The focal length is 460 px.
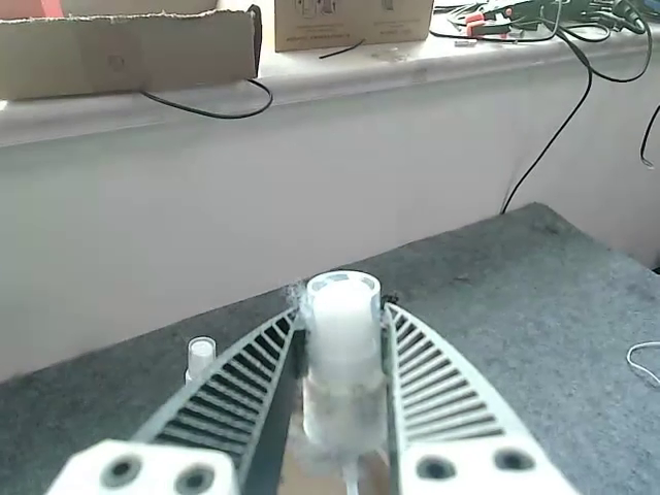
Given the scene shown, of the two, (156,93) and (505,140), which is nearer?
(156,93)

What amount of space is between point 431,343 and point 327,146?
1.368ft

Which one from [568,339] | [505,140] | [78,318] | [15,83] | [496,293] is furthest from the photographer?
[505,140]

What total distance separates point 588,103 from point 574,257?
9.56 inches

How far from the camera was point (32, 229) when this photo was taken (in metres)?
0.392

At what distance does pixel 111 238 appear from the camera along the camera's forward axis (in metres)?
0.433

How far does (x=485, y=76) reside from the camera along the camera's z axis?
22.52 inches

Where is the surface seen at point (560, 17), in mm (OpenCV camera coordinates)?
(286, -284, 578)

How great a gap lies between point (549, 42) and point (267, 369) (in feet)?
1.966

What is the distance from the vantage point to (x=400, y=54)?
1.631 ft

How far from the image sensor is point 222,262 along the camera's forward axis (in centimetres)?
51.1

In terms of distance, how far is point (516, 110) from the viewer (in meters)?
0.636

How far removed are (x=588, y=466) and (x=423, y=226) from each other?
1.152ft

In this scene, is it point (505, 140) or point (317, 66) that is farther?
point (505, 140)

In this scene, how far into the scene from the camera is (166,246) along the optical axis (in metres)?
0.466

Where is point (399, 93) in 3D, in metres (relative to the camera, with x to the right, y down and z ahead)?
(0.078, -0.170, 0.518)

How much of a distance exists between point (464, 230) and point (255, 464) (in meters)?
0.649

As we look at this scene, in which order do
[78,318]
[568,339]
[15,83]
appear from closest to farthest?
1. [15,83]
2. [78,318]
3. [568,339]

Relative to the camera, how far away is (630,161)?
86.4 centimetres

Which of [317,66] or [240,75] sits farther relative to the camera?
[317,66]

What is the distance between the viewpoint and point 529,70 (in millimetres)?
608

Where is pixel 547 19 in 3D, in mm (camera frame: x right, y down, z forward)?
(262, -274, 563)

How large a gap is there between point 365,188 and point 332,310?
452mm
